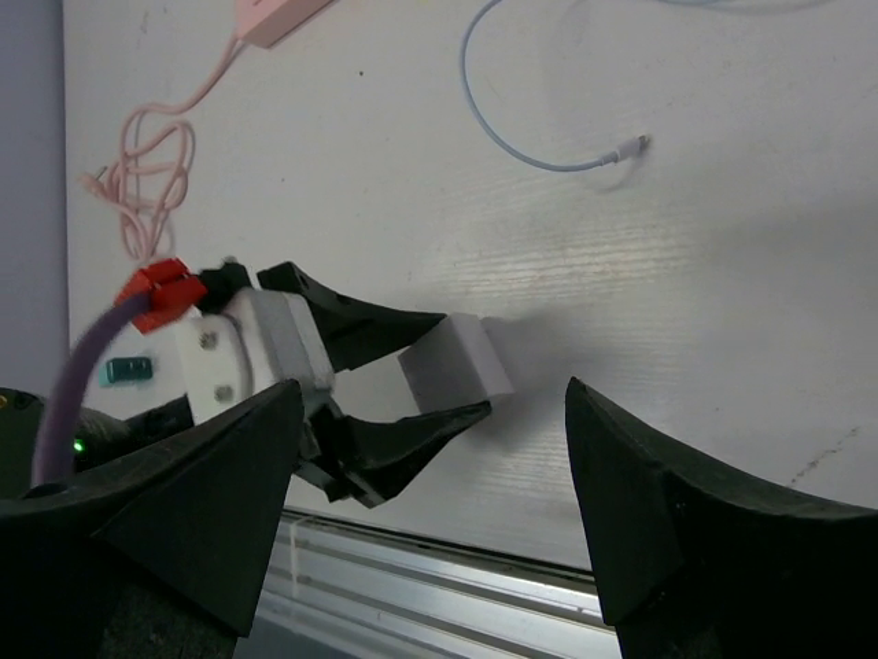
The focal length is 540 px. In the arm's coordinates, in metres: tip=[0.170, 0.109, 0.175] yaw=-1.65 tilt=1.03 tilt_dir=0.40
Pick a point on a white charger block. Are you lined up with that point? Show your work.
White charger block: pixel (453, 370)
Spot straight below the gripper: (639, 360)
Offset right in the picture ~ -0.094 m
Offset up in the picture ~ -0.007 m
Picture right, in the arm's axes = (cos(yaw), sin(yaw)) = (cos(-1.65), sin(-1.65)) = (-0.079, -0.997)
Picture up, in the arm's axes = (-sin(yaw), cos(yaw)) = (0.997, -0.079)
Move = offset right * picture right + offset up * picture up = -0.094 * (-0.079, -0.997) + (-0.007) * (0.997, -0.079) = (0.000, 0.094) m
Target = tip + move = (0.170, 0.109) + (0.000, 0.094) = (0.170, 0.203) m
Length of the move = sqrt(0.000**2 + 0.094**2) = 0.094 m
Lined up (within 0.02 m)? 0.094 >= 0.02, so no
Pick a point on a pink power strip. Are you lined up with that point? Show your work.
Pink power strip: pixel (266, 21)
Spot straight below the gripper: (639, 360)
Offset right in the picture ~ -0.297 m
Offset up in the picture ~ 0.268 m
Picture right, in the arm's axes = (cos(yaw), sin(yaw)) = (cos(-1.65), sin(-1.65)) = (-0.079, -0.997)
Picture up, in the arm's axes = (-sin(yaw), cos(yaw)) = (0.997, -0.079)
Move = offset right * picture right + offset up * picture up = -0.297 * (-0.079, -0.997) + 0.268 * (0.997, -0.079) = (0.291, 0.275) m
Target = tip + move = (0.170, 0.109) + (0.291, 0.275) = (0.461, 0.384) m
Length of the move = sqrt(0.291**2 + 0.275**2) = 0.400 m
Lined up (within 0.02 m)? 0.400 >= 0.02, so no
